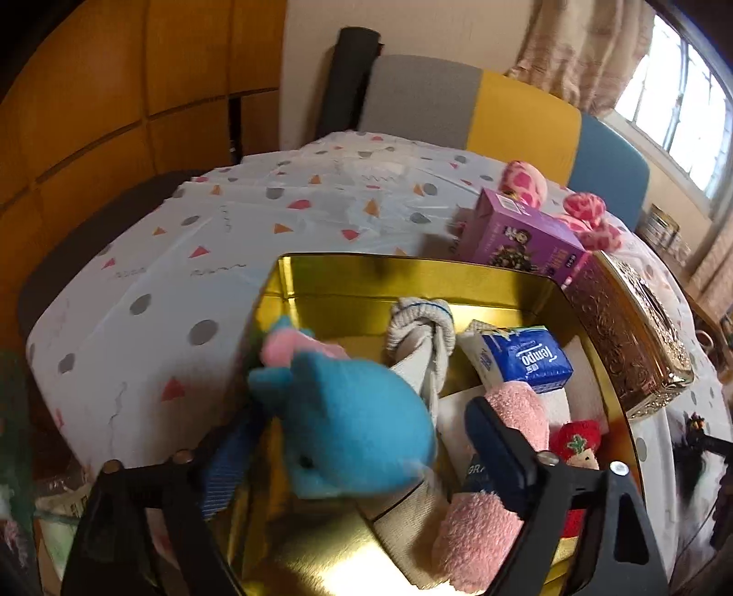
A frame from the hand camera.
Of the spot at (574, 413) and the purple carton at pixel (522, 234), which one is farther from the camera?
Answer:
the purple carton at pixel (522, 234)
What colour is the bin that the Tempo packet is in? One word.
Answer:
Gold
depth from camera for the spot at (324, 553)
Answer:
12.5 cm
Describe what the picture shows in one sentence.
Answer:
A gripper reaches over a shiny gold bin holding a blue plush toy, a Tempo packet and rolled fabric items, on a table with a patterned white cover.
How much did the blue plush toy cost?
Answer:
I can't tell the plush toy's price from the photo.
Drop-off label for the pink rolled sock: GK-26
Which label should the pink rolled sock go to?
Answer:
The pink rolled sock should go to GK-26.
